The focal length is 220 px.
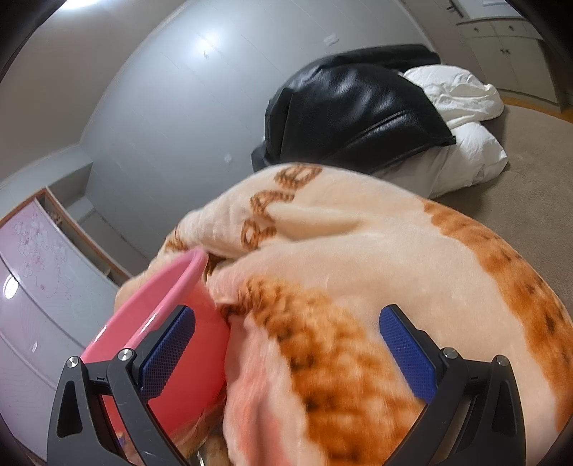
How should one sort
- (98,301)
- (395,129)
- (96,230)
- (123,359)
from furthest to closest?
(96,230), (98,301), (395,129), (123,359)

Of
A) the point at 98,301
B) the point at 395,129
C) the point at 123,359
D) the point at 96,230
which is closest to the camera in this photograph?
the point at 123,359

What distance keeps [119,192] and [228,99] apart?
2390 mm

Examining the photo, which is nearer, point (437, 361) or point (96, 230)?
point (437, 361)

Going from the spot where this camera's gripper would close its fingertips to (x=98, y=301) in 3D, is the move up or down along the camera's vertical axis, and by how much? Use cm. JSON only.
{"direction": "down", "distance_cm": 59.1}

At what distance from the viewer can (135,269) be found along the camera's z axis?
10.939 ft

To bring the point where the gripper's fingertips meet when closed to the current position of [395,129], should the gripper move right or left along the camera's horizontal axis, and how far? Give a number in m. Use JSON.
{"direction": "right", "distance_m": 0.225}

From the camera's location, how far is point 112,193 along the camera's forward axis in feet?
9.71

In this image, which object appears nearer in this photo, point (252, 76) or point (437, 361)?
point (437, 361)

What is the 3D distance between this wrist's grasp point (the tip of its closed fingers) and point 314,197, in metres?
0.24

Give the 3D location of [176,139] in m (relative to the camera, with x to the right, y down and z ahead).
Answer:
(-1.561, -1.554, 2.658)

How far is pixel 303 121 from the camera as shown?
0.50 metres

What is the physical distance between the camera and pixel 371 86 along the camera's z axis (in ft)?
1.24

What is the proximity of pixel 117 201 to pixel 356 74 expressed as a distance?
4.13 metres

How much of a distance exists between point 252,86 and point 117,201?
293.3 cm

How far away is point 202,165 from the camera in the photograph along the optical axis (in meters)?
2.91

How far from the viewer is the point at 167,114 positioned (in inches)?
95.70

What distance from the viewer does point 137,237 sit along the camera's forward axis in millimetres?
3459

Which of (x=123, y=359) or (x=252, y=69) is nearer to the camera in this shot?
(x=123, y=359)

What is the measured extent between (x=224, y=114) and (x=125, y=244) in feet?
9.46

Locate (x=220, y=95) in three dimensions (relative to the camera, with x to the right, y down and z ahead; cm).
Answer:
(-87.4, -204.1, 238.1)

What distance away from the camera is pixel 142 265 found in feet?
11.54

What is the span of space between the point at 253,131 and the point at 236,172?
64.0cm

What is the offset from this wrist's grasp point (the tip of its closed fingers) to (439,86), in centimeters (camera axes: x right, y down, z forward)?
(49.5, -55.5, 31.3)

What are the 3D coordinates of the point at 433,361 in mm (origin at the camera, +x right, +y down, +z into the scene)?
(56, 43, 63)

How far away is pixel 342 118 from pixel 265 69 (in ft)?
9.02

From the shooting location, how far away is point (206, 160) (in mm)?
2874
